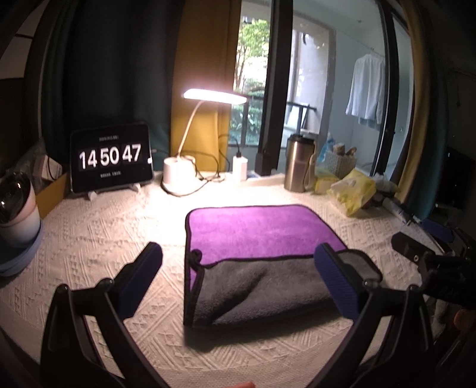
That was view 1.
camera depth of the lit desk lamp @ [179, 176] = 47 cm
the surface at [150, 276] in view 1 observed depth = 9 cm
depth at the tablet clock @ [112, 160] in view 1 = 41 cm
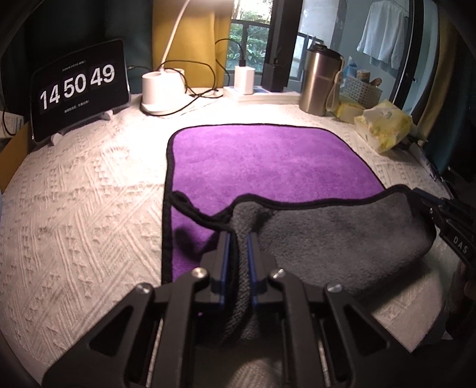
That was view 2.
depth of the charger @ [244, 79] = 32 cm
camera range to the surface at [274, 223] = 15 cm
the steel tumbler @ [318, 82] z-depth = 31 cm
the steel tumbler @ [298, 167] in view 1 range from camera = 49 cm
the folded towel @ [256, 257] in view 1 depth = 28 cm
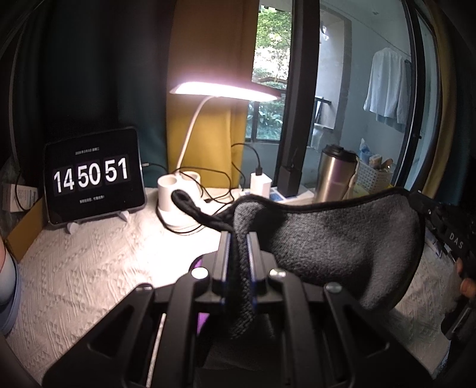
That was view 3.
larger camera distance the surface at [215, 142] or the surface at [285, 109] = the surface at [285, 109]
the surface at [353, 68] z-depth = 152 cm
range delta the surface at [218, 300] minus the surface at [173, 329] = 2 cm
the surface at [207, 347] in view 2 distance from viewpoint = 8 cm
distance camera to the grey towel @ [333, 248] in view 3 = 15 cm
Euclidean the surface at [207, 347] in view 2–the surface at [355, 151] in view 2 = 35 cm
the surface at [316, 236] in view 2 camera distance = 15 cm
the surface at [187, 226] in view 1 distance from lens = 33 cm
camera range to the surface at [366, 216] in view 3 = 17 cm
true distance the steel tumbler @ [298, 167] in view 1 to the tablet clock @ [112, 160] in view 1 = 52 cm
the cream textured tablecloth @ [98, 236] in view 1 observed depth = 26 cm
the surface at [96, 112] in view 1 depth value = 39 cm
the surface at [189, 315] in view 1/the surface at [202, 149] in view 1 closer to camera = the surface at [189, 315] in view 1
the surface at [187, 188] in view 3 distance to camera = 35 cm
